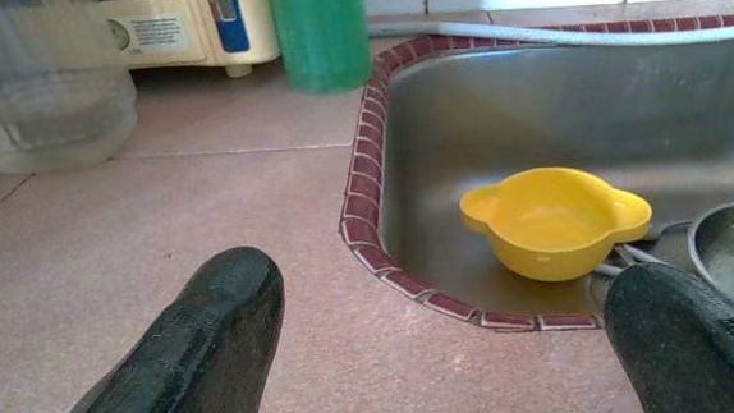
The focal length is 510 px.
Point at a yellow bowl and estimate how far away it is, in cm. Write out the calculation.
Location: (553, 223)
Endpoints: (491, 244), (637, 195)
Size in the image = sqrt((637 - 491)**2 + (244 - 195)**2) = 154 px
True size ~ 11.8 cm
Depth = focal length * true size / size in the image = 510 * 11.8 / 154 = 39.1 cm
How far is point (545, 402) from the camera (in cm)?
15.4
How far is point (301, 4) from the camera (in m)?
0.315
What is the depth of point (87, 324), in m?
0.191
